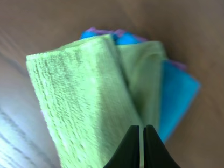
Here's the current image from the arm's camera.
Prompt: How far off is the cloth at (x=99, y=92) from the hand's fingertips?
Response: 89 mm

